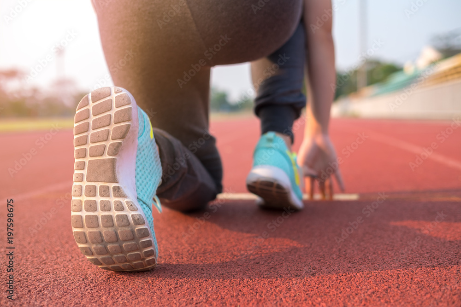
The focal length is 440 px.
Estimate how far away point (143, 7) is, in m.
0.681
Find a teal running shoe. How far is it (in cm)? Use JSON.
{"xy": [115, 182], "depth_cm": 58.8}
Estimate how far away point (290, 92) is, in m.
0.873
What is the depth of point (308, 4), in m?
0.870
